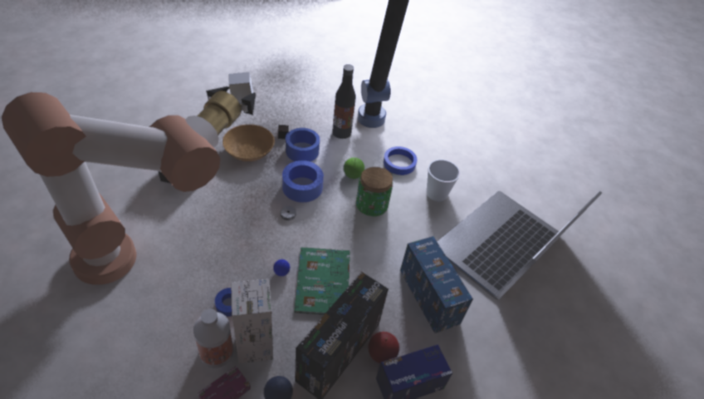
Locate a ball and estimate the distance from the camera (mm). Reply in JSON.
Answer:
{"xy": [278, 388], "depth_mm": 984}

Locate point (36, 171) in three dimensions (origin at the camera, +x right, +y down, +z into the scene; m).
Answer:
(-0.534, -0.047, 0.883)

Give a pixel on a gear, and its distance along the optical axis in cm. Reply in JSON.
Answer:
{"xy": [288, 213], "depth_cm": 133.3}

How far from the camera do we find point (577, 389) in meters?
1.100

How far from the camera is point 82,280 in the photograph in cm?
115.1

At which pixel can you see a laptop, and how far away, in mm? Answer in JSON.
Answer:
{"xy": [500, 242], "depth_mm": 1334}

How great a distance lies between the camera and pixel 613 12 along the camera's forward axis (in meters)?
2.295

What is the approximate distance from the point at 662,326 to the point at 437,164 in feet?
2.169

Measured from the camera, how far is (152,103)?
1.590 meters

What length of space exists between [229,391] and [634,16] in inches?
89.89

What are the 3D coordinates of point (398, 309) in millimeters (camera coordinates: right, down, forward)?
(105, 250, 1188)

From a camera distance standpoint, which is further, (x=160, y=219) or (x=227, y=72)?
(x=227, y=72)

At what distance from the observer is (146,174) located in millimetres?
1393

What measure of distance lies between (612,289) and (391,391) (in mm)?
653

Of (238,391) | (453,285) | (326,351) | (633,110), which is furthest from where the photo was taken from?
(633,110)

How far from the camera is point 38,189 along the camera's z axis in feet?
4.338

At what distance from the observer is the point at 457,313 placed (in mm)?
1123

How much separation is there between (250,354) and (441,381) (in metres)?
0.382

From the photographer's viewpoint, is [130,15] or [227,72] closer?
[227,72]

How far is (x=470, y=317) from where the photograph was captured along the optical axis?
1191mm
